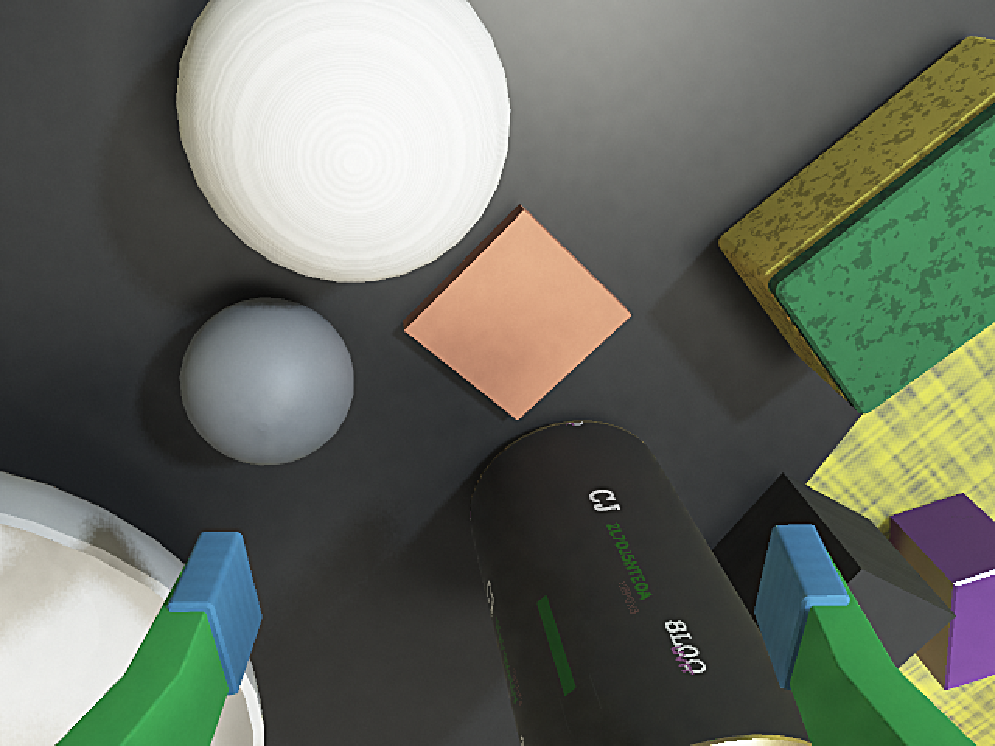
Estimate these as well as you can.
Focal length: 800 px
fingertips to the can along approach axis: 2.9 centimetres
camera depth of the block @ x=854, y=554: 24.9 centimetres
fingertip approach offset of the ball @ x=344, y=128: 3.6 centimetres
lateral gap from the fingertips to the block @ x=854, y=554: Right 11.0 centimetres
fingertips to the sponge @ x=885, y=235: 13.1 centimetres
